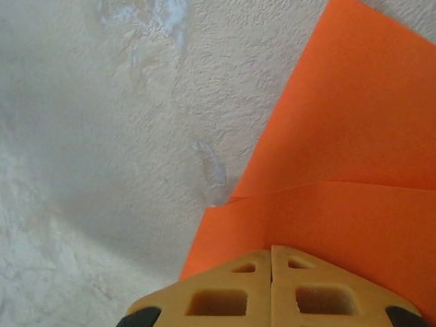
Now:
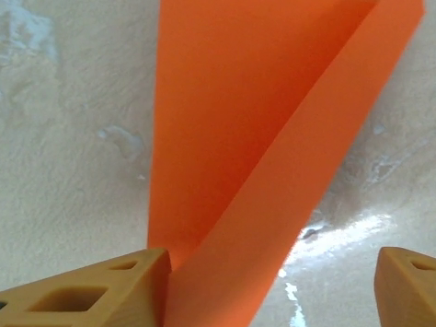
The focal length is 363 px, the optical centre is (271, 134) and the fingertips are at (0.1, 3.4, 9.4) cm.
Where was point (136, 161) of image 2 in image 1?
[214, 190]
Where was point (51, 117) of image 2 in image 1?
[163, 103]
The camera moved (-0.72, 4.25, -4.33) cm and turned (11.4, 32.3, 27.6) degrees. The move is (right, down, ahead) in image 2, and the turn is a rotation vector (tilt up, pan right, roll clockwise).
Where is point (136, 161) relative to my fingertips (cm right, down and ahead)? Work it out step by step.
In image 1: (214, 190)
Lens distortion: small
Corrected for the turn = (214, 190) rotated by (-11.4, -32.3, -27.6) degrees = (22, 383)
Shift in y = 383 - 161 = 222 px
Pixels from centre = 383 - 134 = 249 px
Depth = (focal length * move down - pixels from centre * move ahead) / shift = (363 * 4.25 - 249 * (-4.33)) / 222 = (1542.75 - (-1078.17)) / 222 = 2620.92 / 222 = 11.8 cm
Right of the camera = (x - centre x) * depth / focal length = (136 - 271) * 11.8 / 363 = -4.4 cm
Down from the camera = (y - centre y) * depth / focal length = (161 - 134) * 11.8 / 363 = 0.9 cm
Offset = (right, down, depth) - fingertips = (-4.4, 0.9, 11.8) - (0.1, 3.4, 9.4) = (-4.5, -2.5, 2.4) cm
Between the fingers? no
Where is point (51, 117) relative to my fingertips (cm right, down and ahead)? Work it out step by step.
In image 1: (163, 103)
Lens distortion: small
Corrected for the turn = (163, 103) rotated by (-11.4, -32.3, -27.6) degrees = (-123, 323)
Shift in y = 323 - 117 = 206 px
Pixels from centre = 323 - 134 = 189 px
Depth = (focal length * move down - pixels from centre * move ahead) / shift = (363 * 4.25 - 189 * (-4.33)) / 206 = (1542.75 - (-818.37)) / 206 = 2361.12 / 206 = 11.5 cm
Right of the camera = (x - centre x) * depth / focal length = (51 - 271) * 11.5 / 363 = -7.0 cm
Down from the camera = (y - centre y) * depth / focal length = (117 - 134) * 11.5 / 363 = -0.5 cm
Offset = (right, down, depth) - fingertips = (-7.0, -0.5, 11.5) - (0.1, 3.4, 9.4) = (-7.1, -3.9, 2.1) cm
Between the fingers? no
